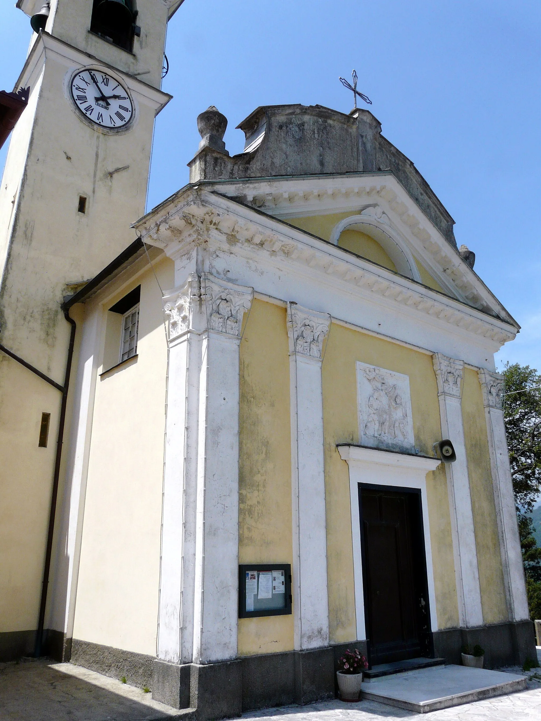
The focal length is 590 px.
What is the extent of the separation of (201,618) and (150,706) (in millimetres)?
1005

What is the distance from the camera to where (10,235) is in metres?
10.8

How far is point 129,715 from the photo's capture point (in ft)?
19.0

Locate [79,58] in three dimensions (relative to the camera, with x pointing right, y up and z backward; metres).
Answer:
(-4.15, 6.55, -12.73)

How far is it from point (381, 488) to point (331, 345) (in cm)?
227

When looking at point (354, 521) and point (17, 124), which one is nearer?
point (354, 521)

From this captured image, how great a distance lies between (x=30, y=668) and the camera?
8.32 meters

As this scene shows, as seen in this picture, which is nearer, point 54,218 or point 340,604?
point 340,604

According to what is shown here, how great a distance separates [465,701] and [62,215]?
34.3ft

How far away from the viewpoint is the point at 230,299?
757 centimetres

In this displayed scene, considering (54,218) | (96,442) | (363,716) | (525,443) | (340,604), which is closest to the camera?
(363,716)

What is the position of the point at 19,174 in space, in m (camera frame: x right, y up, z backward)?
(-4.96, 3.69, -11.62)

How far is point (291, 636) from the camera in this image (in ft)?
23.1

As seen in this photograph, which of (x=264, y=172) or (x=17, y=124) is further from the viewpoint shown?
(x=17, y=124)

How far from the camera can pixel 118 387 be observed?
8.90m

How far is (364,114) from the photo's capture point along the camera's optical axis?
1094 centimetres

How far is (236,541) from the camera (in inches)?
265

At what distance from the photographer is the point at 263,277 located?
819 centimetres

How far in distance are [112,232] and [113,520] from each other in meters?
6.39

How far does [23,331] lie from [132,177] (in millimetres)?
4582

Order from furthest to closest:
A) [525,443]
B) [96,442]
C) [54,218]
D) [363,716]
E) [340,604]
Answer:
[525,443] → [54,218] → [96,442] → [340,604] → [363,716]

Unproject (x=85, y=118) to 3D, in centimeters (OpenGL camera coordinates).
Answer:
(-396, 518, -1254)

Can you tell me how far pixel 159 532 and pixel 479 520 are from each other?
20.4 feet
